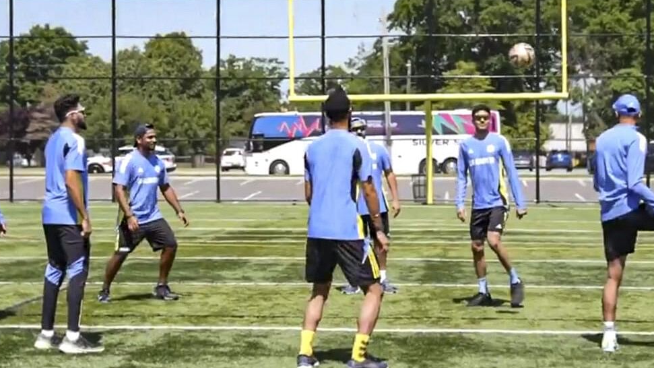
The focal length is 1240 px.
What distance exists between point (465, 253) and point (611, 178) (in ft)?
26.1

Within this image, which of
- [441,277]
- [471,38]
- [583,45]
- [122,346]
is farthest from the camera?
[583,45]

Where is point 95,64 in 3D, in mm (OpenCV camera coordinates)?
(-11636, -6022, 62784)

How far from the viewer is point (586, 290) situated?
501 inches

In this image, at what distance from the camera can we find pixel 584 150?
47.6m

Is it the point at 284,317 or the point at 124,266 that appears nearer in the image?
the point at 284,317

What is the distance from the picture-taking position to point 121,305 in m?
11.6

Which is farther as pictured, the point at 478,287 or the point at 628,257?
the point at 628,257

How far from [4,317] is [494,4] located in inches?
898

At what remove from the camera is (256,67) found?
219ft

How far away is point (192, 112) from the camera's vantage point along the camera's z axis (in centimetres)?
6359

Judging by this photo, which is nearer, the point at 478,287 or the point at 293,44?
the point at 478,287

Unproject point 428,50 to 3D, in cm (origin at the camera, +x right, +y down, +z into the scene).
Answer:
(261, -344, 3214)

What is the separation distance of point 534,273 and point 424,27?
62.8ft

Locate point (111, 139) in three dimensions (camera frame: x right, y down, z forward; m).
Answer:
(-5.63, -1.17, 32.59)

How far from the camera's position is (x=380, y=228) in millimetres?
8272

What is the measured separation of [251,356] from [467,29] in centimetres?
2357

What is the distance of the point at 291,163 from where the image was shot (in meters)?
47.2

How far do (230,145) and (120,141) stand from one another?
18860 millimetres

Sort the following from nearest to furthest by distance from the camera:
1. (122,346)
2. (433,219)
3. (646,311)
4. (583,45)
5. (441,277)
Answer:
1. (122,346)
2. (646,311)
3. (441,277)
4. (433,219)
5. (583,45)

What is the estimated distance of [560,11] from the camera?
27.8m

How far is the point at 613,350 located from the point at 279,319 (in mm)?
3018

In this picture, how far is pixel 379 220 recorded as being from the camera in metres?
8.26
